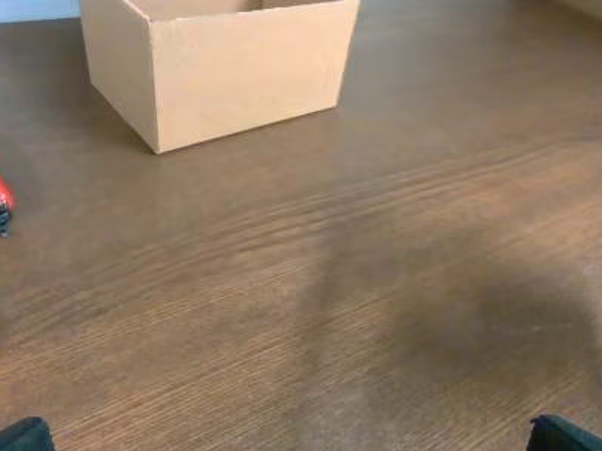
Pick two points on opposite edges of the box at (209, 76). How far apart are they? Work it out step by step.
Physical size ~ 22.5 cm
Opposite edges: (90, 76), (341, 76)
Size in pixels = 341 - 90 = 251 px
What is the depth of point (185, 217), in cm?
33.7
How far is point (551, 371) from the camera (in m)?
0.29
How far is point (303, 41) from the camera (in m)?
0.40
